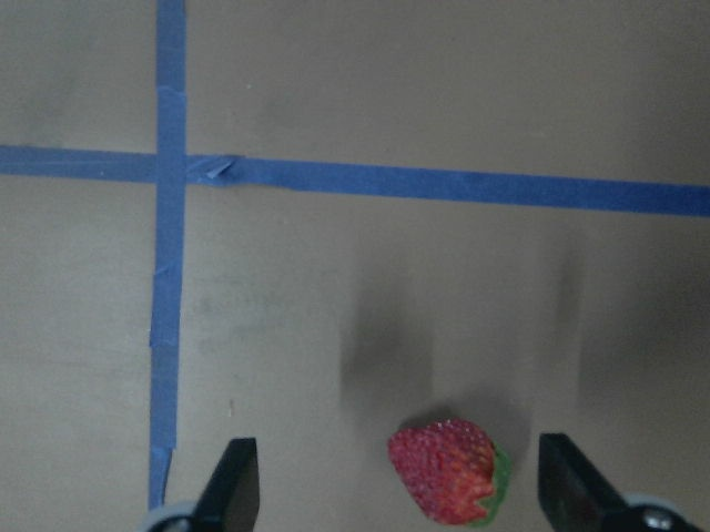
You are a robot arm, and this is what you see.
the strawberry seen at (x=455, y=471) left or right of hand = right
